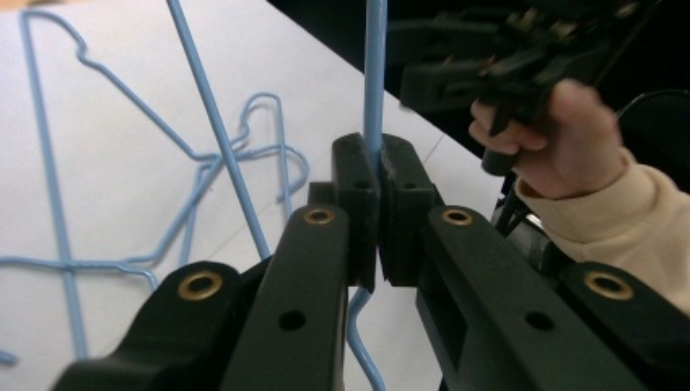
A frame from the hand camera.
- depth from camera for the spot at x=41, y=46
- 12.3in
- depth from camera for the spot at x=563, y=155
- 9.5in
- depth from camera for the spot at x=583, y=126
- 8.2in
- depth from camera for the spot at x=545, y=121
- 9.2in
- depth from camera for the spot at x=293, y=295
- 2.3in
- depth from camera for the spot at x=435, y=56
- 9.4in
